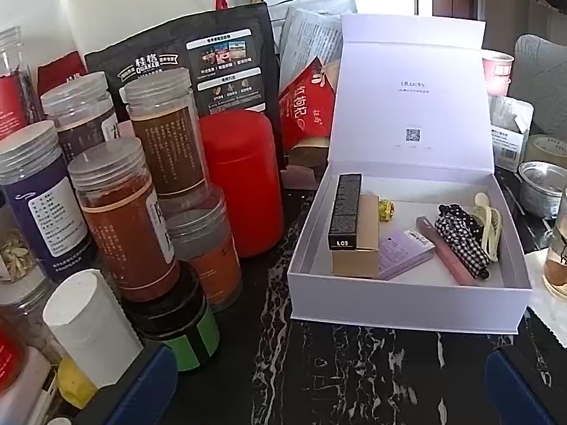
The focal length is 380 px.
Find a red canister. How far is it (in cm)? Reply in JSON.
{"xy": [237, 138], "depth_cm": 36.5}
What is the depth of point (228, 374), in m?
0.313
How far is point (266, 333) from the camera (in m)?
0.350
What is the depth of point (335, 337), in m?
0.343
